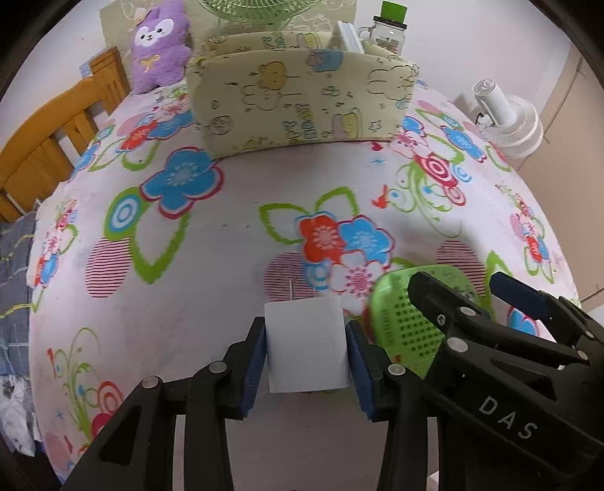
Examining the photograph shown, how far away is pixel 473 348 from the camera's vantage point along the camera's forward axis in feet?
0.180

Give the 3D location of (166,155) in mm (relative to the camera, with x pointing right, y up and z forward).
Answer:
(-147, 115, 194)

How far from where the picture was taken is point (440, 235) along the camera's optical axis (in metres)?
0.169

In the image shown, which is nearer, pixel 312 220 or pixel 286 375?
pixel 286 375

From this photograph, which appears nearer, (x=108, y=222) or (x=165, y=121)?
(x=108, y=222)

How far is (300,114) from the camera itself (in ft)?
0.543

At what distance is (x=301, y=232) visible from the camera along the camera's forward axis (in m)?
0.160

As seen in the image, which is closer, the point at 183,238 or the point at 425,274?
the point at 425,274

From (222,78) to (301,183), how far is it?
10.6 centimetres

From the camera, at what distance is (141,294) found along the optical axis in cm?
13.3

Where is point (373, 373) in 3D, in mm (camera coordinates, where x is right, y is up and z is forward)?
(24, -38, 72)

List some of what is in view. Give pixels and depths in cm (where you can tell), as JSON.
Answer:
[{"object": "green case", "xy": [396, 324], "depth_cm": 12.9}, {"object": "flowered cloth", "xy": [234, 234], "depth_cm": 15.6}, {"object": "purple plush", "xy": [161, 41]}, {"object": "white box", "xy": [305, 344], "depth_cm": 9.9}, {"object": "pale yellow fabric bin", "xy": [298, 98], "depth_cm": 14.9}, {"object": "white fan", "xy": [506, 117]}]

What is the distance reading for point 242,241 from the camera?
15.4 cm

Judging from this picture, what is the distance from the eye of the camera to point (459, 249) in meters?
0.166

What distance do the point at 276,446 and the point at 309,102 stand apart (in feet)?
0.791

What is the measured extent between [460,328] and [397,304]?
0.213 ft

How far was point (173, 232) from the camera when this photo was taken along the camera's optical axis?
15.5cm

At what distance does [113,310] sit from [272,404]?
13.1 centimetres
